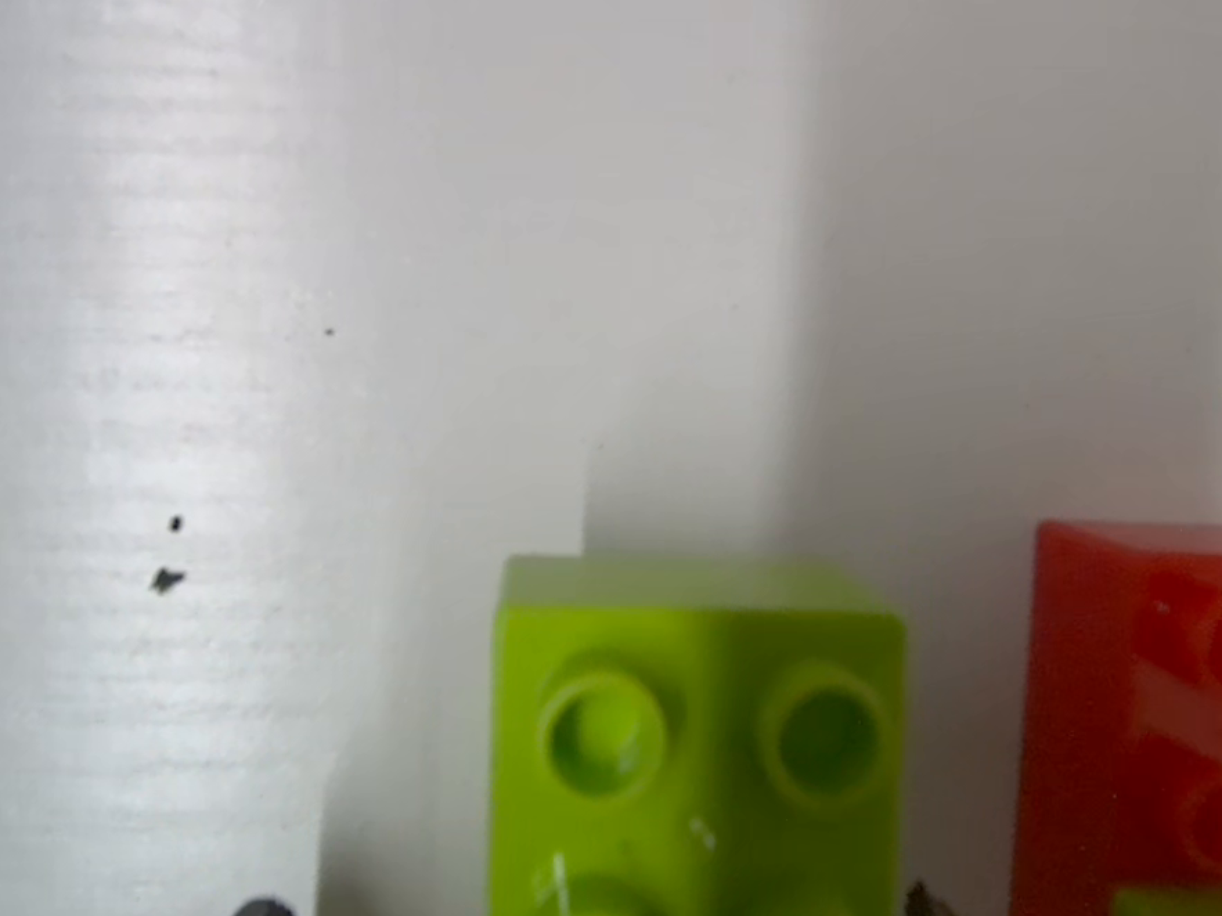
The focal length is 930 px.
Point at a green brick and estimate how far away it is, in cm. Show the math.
Pixel: (700, 721)
Edges: (492, 810), (897, 821)
Size in the image = sqrt((897 - 492)^2 + (821 - 810)^2) = 405 px
Physical size ≈ 3.5 cm
Distance = focal length * physical size / size in the image = 930 * 3.5 / 405 = 8.0 cm
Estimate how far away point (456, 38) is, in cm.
10.0
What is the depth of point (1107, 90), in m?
0.107
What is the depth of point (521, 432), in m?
0.104
